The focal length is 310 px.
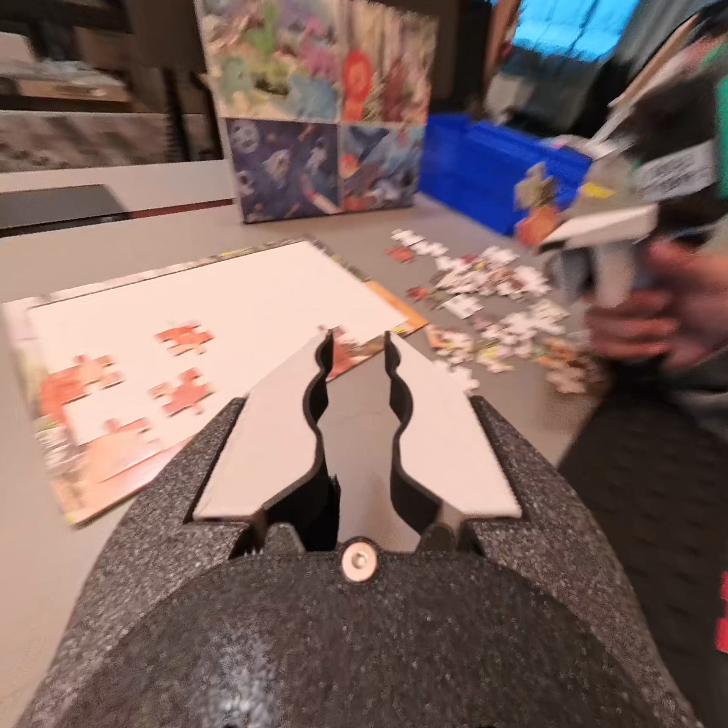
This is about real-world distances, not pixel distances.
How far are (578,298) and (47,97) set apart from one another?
407.9cm

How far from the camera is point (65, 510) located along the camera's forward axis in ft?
0.53

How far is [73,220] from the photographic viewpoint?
349 mm

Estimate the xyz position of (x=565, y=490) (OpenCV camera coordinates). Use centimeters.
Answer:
(4.4, 2.8, 6.7)

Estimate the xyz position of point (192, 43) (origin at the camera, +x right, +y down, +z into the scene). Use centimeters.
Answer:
(-17.6, -33.0, 31.4)

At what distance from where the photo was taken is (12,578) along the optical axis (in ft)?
0.47

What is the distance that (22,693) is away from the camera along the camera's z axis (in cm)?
12.0

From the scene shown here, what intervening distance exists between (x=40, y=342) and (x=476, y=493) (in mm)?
318

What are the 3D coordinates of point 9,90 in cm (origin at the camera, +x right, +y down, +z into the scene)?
(-271.7, -209.8, 234.2)

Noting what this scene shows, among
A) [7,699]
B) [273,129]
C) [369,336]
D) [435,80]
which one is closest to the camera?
[7,699]

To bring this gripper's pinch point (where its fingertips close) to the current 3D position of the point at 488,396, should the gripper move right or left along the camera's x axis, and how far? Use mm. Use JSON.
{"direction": "right", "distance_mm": 109}

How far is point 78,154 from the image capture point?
6.788 ft

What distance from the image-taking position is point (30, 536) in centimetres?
15.3

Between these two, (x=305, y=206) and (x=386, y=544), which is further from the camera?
(x=305, y=206)

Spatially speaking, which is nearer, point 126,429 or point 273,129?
point 126,429

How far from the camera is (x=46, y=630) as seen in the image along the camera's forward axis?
133 millimetres

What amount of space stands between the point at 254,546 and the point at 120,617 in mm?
22

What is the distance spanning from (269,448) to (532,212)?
197mm

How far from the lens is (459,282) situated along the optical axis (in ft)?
1.26

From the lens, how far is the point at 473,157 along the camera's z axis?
48.4 cm

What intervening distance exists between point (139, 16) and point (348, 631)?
49.3 cm

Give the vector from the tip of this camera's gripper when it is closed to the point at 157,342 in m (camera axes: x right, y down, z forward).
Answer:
(-0.168, -0.003, 0.096)

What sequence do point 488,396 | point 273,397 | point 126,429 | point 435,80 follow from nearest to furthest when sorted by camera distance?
point 273,397
point 126,429
point 488,396
point 435,80

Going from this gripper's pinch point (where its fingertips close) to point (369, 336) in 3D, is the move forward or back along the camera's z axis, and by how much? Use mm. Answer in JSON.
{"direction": "forward", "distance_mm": 140}

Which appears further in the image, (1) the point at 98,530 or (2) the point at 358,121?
(2) the point at 358,121

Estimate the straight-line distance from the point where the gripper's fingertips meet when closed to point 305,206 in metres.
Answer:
0.36

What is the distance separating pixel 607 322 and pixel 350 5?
44.1 centimetres
